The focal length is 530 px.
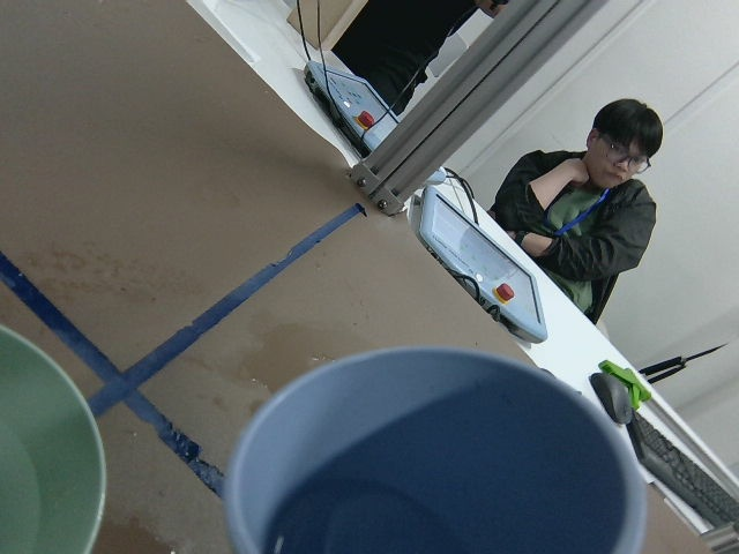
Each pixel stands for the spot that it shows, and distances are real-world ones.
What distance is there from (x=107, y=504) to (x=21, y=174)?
0.611ft

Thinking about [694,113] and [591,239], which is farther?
[694,113]

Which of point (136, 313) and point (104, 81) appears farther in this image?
point (104, 81)

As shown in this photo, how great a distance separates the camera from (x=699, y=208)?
2.225 meters

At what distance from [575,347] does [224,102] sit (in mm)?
868

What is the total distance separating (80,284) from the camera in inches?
10.77

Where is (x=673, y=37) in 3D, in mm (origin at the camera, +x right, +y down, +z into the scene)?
(1164, -915, 2045)

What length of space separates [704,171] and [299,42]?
6.039 feet

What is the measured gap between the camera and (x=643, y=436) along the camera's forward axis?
3.191ft

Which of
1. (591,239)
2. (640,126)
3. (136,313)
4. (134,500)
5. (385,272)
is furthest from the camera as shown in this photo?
(591,239)

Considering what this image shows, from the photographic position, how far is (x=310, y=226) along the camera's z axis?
467 mm

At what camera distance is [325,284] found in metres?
0.427

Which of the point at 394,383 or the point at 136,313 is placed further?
the point at 136,313

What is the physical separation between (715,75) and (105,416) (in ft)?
8.060

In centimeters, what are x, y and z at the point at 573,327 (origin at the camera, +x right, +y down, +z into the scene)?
(44.1, 11.3, 116.3)

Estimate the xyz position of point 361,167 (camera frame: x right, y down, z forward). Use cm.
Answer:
(-0.9, -11.4, 56.8)

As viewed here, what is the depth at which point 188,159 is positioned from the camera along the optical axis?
0.407 metres

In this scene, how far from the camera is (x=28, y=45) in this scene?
0.364 metres

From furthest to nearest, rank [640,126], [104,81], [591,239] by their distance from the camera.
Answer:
[591,239]
[640,126]
[104,81]

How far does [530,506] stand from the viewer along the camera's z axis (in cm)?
14.7

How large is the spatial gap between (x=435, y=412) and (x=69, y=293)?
0.203 meters

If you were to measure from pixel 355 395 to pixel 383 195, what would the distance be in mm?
433

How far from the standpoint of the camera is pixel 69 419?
19.0 centimetres
